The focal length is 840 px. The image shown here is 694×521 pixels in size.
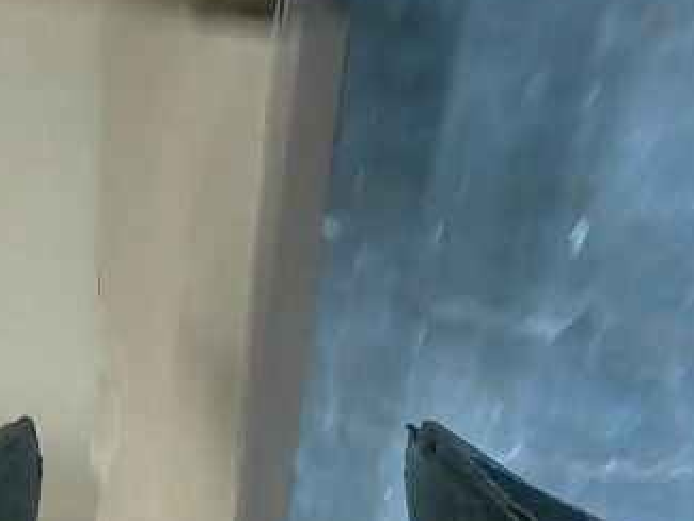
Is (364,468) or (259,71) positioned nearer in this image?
(259,71)

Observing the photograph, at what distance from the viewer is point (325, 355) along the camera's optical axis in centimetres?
22.3

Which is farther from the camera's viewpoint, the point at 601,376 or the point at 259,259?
the point at 601,376

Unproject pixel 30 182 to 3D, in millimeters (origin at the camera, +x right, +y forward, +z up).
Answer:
(-86, 221, 22)

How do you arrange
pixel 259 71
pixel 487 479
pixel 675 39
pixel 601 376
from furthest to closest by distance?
pixel 601 376 > pixel 675 39 > pixel 259 71 > pixel 487 479

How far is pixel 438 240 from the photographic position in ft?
0.69

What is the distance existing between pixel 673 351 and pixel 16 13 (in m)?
0.18

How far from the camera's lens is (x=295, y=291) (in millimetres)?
184

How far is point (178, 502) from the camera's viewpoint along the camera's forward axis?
178 mm

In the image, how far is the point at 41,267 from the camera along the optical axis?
227mm

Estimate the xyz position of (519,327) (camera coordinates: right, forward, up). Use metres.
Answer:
(0.042, 0.214, -0.017)

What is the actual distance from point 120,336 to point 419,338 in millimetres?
77

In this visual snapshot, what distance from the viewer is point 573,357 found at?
21.4 cm

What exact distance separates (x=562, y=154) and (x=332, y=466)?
0.10 m

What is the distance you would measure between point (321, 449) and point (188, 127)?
0.11 metres

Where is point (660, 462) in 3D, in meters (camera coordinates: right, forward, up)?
(0.078, 0.217, -0.051)

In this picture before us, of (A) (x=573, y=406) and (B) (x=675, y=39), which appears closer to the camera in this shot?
(B) (x=675, y=39)

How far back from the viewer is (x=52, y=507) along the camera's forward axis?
24.9 cm

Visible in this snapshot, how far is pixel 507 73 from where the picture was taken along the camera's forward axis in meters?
0.20

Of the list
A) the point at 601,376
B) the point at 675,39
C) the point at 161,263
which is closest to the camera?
the point at 161,263

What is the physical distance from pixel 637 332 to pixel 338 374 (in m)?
0.07

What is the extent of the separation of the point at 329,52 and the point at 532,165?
5.6 centimetres

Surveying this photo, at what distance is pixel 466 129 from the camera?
0.665 ft
